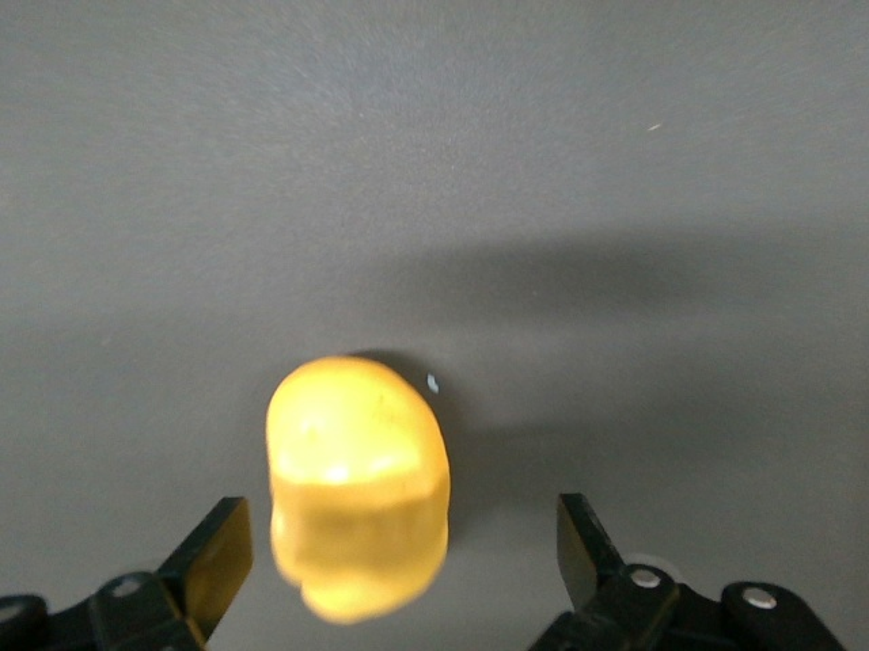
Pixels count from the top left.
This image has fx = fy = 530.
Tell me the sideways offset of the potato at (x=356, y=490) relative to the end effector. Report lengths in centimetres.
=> left 1.5 centimetres
